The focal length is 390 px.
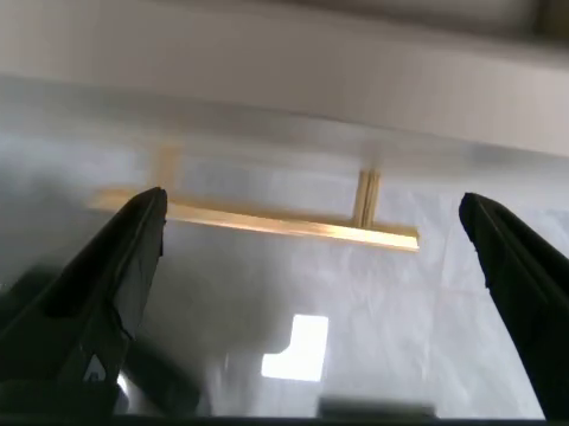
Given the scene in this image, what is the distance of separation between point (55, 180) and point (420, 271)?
59.3cm

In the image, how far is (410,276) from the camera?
2.042 feet

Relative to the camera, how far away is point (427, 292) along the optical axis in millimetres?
624

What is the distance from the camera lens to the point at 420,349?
628 millimetres

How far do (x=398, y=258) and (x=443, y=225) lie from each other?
90 mm

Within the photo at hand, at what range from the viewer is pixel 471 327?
62.7 centimetres

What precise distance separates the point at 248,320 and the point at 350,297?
16.7 cm

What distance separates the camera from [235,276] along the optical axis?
618 millimetres

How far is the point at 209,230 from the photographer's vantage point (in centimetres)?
61.8

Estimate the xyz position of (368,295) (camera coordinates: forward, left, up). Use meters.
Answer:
(0.623, -0.134, -0.132)

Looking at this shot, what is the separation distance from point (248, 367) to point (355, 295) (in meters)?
0.21

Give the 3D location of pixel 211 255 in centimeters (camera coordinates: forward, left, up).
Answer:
(61.5, 11.6, -6.6)

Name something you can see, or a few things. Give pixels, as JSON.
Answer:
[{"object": "handle", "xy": [264, 221]}]

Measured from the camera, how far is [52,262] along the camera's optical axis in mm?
610

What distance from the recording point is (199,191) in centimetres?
61.2
